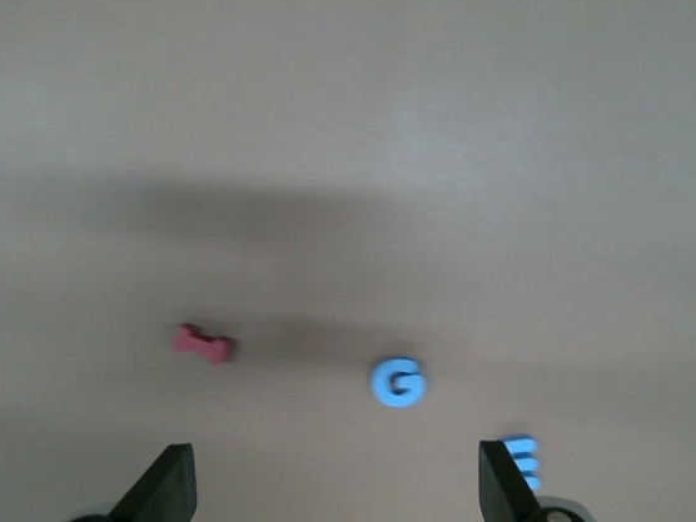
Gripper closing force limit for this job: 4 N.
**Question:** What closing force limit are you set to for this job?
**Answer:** 4 N

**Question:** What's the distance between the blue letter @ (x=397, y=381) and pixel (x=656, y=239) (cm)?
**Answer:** About 18.0 cm.

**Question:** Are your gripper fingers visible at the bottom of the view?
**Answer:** Yes, both are visible.

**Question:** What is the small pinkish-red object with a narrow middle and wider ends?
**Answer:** A bone-shaped piece

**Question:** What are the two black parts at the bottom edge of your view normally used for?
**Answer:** Gripping and picking up objects

